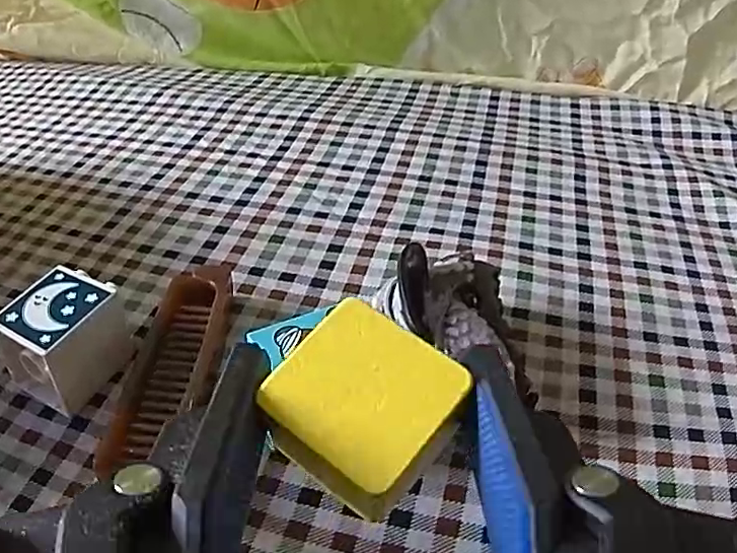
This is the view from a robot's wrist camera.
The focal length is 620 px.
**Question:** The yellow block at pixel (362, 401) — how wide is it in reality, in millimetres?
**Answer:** About 31 mm.

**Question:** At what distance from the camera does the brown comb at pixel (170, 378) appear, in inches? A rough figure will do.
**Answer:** About 8 in.

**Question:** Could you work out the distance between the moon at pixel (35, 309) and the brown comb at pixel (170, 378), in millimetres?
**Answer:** About 52 mm.

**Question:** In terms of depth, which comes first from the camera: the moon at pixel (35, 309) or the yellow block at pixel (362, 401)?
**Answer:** The yellow block.

